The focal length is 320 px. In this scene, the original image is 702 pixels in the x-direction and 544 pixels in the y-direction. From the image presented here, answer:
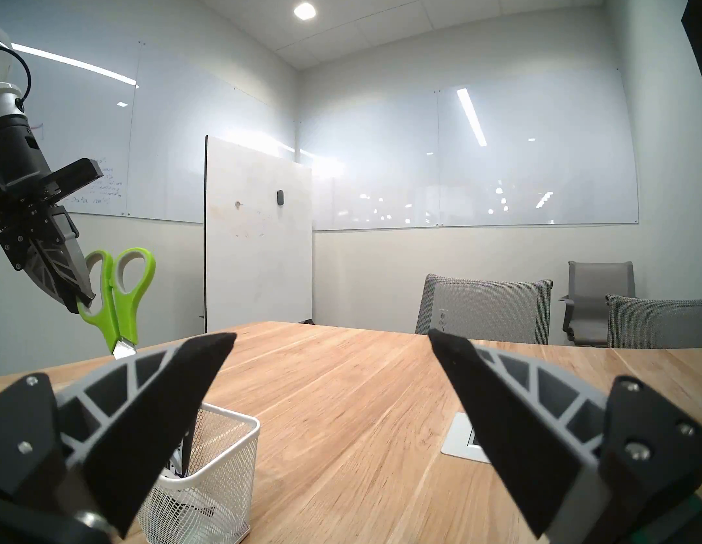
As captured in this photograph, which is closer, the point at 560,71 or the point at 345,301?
the point at 560,71

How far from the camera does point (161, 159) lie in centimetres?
196.7

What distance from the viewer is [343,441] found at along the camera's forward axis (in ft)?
1.381

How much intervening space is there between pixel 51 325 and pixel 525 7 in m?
4.014

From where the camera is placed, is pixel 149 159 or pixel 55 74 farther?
pixel 149 159

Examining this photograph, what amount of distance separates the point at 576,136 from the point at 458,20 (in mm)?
1414

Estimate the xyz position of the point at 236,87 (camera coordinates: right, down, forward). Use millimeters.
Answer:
(-982, -1590, 2489)

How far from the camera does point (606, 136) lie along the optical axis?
6.674 feet

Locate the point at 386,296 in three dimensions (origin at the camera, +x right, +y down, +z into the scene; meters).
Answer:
(0.325, 0.221, 2.906)

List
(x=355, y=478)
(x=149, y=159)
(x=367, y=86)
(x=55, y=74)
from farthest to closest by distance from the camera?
(x=367, y=86) → (x=149, y=159) → (x=55, y=74) → (x=355, y=478)

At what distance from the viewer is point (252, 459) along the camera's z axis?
0.786 feet

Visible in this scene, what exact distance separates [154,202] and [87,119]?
652 millimetres

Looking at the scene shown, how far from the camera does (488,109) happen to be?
2.414m

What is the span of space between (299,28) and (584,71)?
2409 mm

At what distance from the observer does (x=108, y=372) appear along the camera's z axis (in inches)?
2.63

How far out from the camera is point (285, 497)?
12.18 inches

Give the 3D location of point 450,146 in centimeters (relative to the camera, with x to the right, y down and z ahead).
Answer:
(84.1, -104.9, 257.9)

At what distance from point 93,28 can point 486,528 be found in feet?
8.777

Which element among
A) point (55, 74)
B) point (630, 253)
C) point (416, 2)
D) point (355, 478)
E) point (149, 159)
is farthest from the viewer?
point (416, 2)

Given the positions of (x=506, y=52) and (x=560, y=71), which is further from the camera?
(x=506, y=52)

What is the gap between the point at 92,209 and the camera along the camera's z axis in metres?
1.600

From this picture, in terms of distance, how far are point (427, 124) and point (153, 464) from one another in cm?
299.3

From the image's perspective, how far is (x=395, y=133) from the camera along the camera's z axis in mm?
2790
